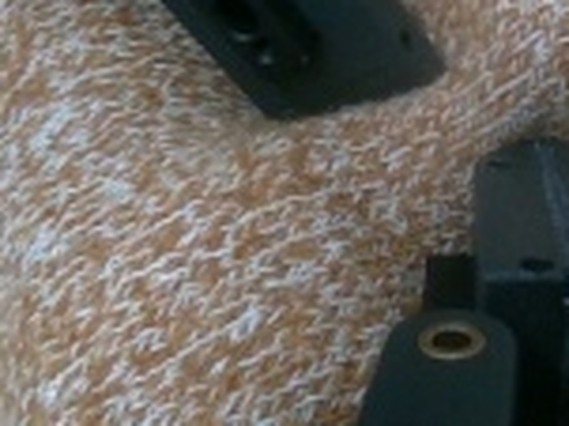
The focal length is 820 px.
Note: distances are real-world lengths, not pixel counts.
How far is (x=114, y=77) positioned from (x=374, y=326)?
0.06 meters

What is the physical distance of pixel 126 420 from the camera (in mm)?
100

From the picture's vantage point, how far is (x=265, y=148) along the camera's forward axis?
12.2cm

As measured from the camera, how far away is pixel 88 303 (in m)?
0.11

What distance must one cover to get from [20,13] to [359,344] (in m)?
0.08

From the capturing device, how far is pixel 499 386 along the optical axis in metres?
0.06

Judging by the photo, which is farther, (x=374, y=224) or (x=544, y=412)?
(x=374, y=224)

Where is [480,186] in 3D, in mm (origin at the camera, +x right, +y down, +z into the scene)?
(22, -3, 90)

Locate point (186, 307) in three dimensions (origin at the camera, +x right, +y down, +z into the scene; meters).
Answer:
(-0.011, 0.011, 0.104)

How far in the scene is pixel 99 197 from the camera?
116 mm

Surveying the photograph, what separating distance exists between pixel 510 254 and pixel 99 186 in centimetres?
6.2

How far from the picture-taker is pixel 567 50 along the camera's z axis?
0.340 feet

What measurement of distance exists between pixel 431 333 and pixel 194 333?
0.04 m

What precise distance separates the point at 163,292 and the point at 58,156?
30mm

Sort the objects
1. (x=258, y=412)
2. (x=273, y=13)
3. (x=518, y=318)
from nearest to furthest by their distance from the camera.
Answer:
(x=518, y=318) < (x=258, y=412) < (x=273, y=13)

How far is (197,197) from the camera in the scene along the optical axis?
0.11m

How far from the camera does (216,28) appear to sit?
0.413ft

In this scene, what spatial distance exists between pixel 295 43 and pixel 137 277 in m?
0.04

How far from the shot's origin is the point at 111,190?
0.12m

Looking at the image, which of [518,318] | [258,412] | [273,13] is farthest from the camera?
[273,13]

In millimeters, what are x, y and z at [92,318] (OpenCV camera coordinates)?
(-22, 12, 105)

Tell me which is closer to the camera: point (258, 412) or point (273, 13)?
point (258, 412)

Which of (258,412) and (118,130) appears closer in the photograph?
(258,412)
